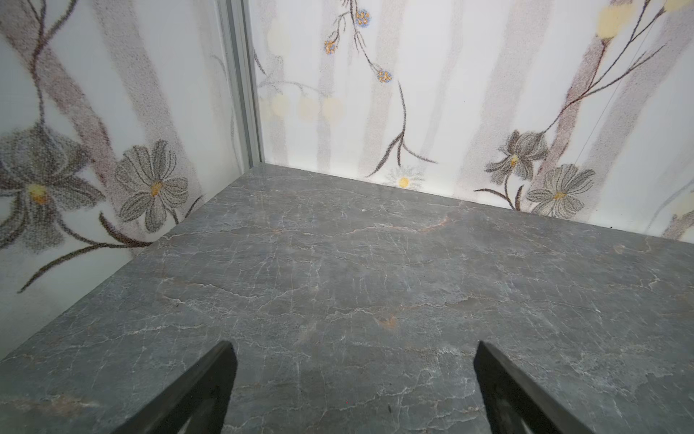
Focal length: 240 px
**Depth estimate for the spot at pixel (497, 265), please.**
The camera is 12.4 inches from the spot at pixel (497, 265).

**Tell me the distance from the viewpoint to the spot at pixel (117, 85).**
Depth: 10.2 inches.

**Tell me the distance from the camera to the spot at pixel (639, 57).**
About 13.7 inches.

